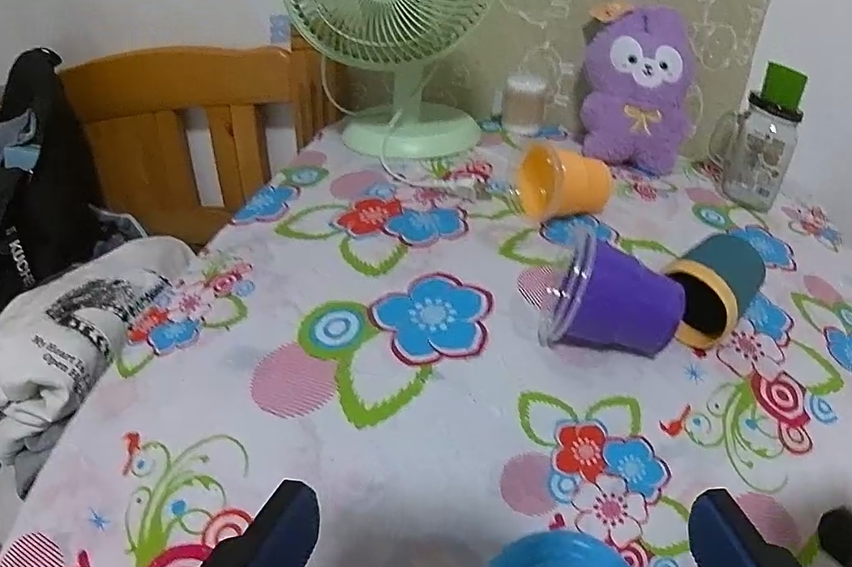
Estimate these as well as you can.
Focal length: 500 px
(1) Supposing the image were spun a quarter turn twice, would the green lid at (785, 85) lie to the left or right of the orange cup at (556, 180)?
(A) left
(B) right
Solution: A
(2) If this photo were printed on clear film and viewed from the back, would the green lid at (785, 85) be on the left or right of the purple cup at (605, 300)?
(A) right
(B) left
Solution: B
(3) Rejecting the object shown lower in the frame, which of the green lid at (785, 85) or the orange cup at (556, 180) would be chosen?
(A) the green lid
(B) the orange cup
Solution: A
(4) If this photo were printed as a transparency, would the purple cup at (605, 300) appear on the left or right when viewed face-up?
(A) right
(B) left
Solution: A
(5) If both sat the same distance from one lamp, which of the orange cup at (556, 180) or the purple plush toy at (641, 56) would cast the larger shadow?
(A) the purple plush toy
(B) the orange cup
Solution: A
